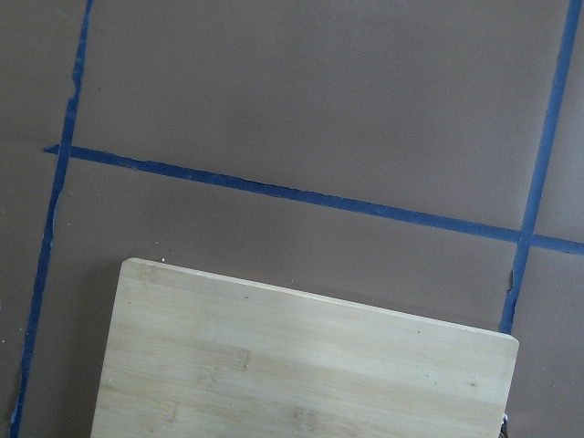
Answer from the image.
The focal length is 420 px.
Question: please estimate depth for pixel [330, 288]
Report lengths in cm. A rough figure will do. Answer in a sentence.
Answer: I'd estimate 36 cm.

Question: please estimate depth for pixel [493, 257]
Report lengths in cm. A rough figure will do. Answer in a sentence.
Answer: I'd estimate 36 cm.

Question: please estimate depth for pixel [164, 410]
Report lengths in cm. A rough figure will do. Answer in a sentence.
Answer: I'd estimate 36 cm.

